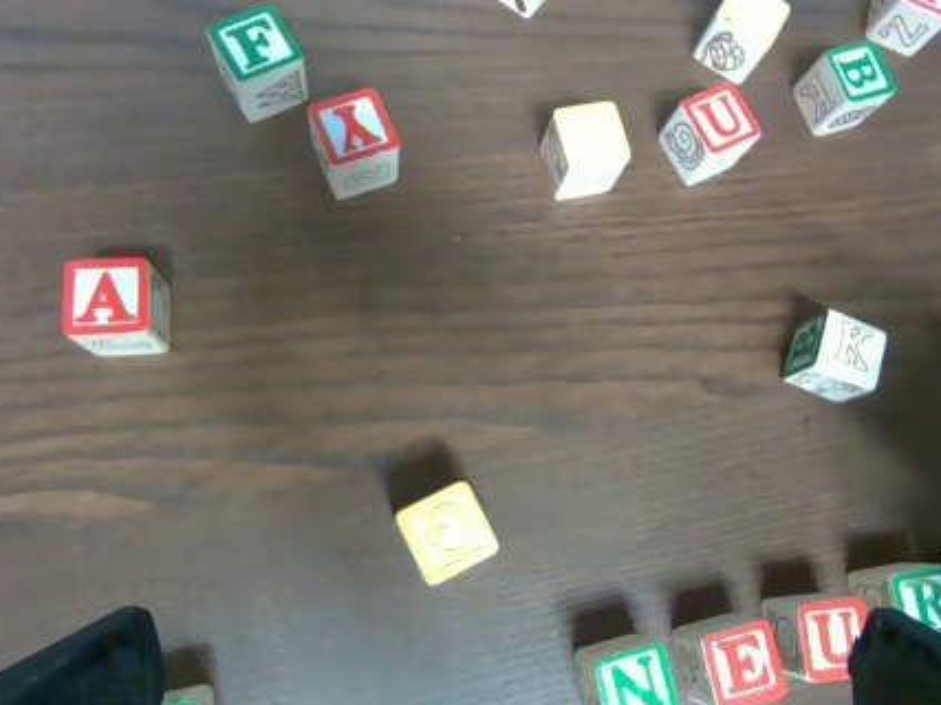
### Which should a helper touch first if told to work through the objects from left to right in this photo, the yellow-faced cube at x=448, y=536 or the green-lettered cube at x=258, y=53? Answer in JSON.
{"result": "the green-lettered cube"}

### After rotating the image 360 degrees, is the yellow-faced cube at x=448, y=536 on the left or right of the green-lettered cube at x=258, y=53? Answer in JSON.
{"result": "right"}

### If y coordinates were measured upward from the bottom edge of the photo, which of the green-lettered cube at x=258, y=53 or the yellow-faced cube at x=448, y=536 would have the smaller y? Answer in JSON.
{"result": "the yellow-faced cube"}

